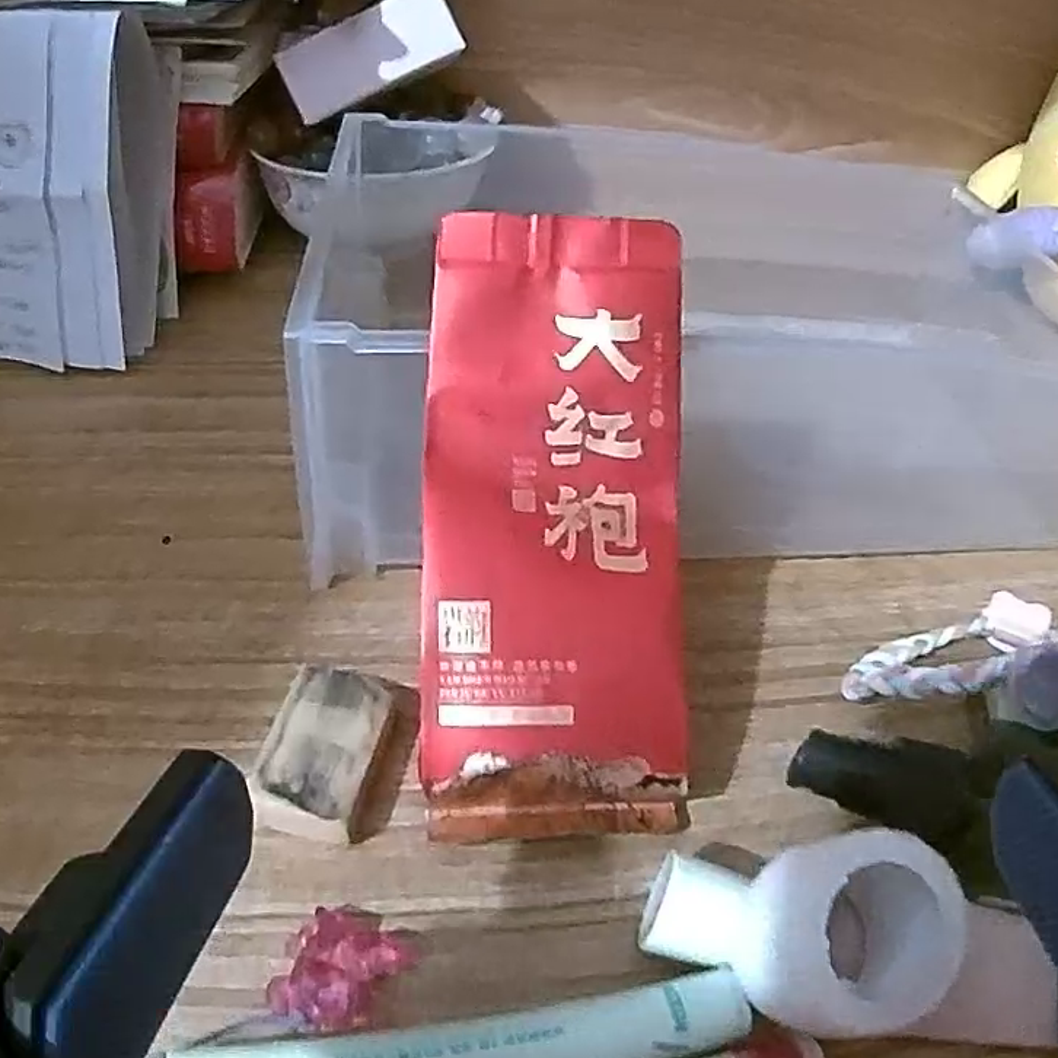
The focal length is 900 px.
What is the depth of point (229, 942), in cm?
15.2
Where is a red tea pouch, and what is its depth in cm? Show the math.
Pixel: (553, 665)
Endpoints: (553, 216), (553, 835)
Size in the image = 835 - 216 = 619 px
True size ≈ 13.3 cm
Distance = focal length × true size / size in the image = 900 × 13.3 / 619 = 19.3 cm
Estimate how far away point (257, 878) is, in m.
0.164
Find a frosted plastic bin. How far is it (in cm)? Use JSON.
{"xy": [878, 395], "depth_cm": 22.5}
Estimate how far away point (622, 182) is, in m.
0.331
